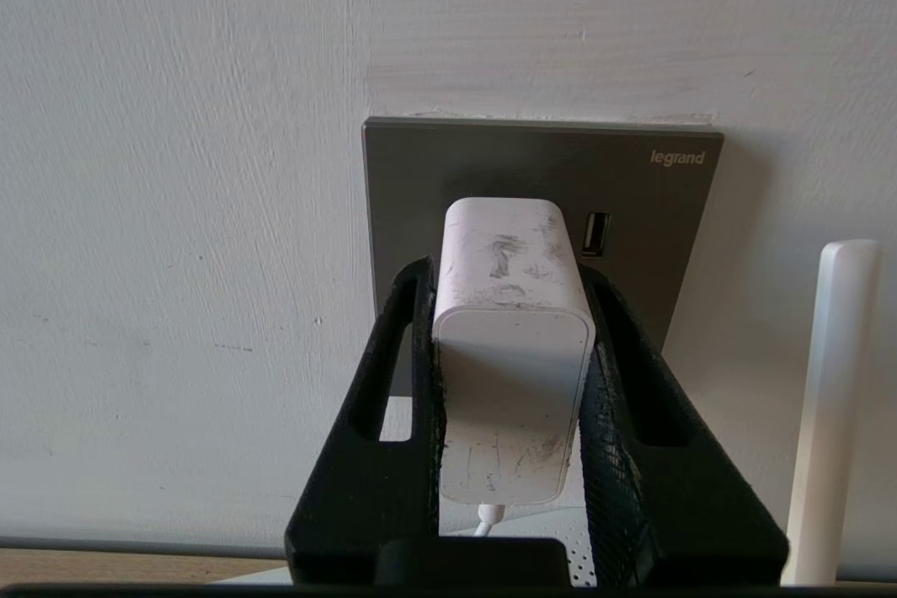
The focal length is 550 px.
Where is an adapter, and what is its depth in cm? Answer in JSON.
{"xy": [512, 345], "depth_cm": 10.3}
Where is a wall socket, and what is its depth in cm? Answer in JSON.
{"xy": [648, 194], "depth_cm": 14.0}
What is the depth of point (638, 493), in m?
0.073
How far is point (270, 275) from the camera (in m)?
0.168
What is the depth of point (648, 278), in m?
0.153
